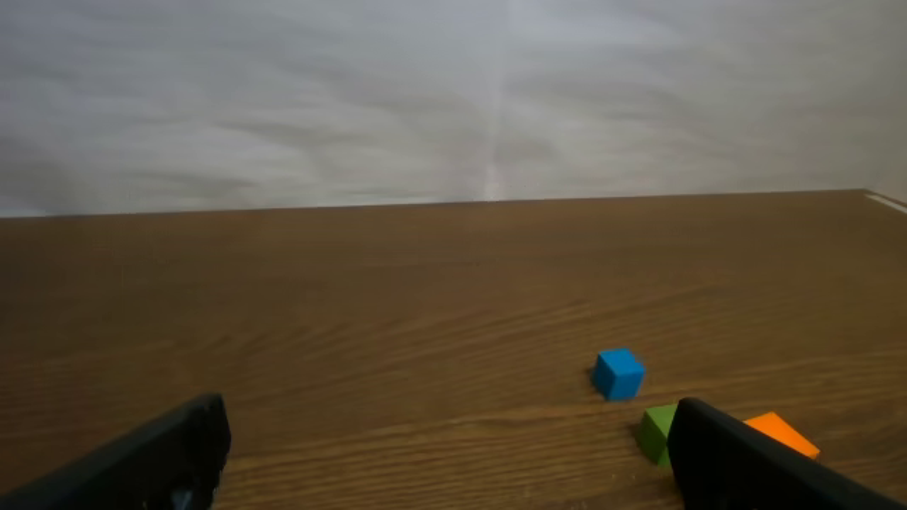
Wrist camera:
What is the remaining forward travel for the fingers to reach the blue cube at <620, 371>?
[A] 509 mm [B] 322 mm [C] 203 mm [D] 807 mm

C

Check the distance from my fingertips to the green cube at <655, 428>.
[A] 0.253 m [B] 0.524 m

A

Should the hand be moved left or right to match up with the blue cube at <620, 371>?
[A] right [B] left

A

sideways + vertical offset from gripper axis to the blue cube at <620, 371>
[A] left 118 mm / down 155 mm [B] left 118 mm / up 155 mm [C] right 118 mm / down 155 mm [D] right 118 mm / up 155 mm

C

